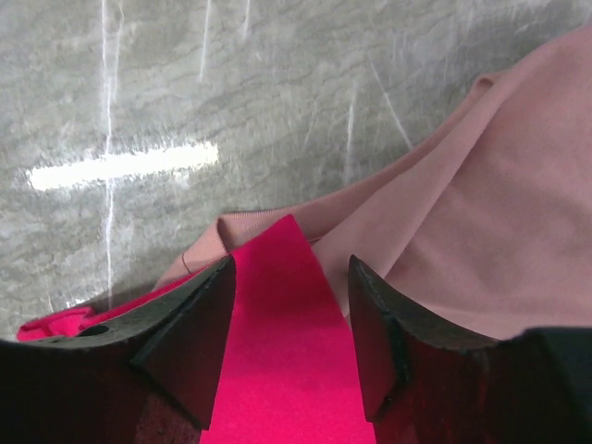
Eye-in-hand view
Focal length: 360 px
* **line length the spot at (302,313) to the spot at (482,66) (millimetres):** 136
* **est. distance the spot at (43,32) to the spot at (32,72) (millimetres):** 18
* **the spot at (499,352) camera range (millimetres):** 39
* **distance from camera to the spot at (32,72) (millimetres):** 161
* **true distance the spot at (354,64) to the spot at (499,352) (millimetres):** 147
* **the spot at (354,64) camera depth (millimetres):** 160
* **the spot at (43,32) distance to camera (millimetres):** 157
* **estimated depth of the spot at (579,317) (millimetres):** 168
